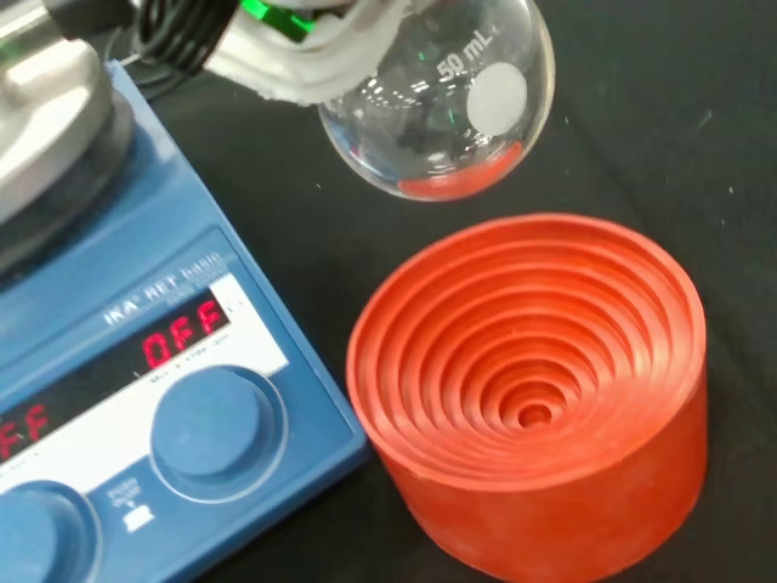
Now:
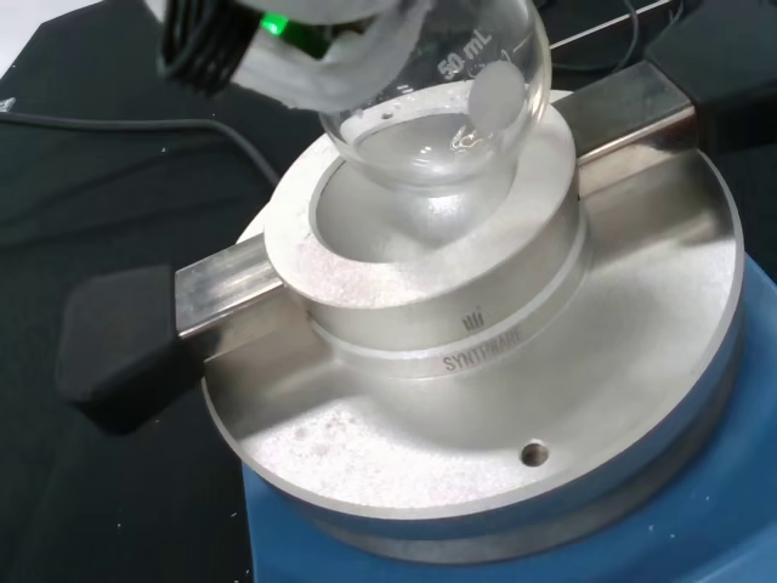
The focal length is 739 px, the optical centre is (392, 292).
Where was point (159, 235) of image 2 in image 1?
out of view
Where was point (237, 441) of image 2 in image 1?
out of view
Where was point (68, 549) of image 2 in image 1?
out of view
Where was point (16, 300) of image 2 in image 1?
out of view
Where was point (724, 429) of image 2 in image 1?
[108, 207]
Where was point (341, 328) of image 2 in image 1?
out of view
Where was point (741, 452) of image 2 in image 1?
[112, 216]
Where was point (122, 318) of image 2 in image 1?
out of view
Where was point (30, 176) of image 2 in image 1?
out of view
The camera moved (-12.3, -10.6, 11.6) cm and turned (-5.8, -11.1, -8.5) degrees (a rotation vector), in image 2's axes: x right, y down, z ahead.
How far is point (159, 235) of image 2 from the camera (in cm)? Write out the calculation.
Match in image 1: out of view, so can't triangulate
Estimated depth ≈ 42.2 cm
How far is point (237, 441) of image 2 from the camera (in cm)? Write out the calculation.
Match in image 1: out of view, so can't triangulate
Estimated depth ≈ 18.2 cm
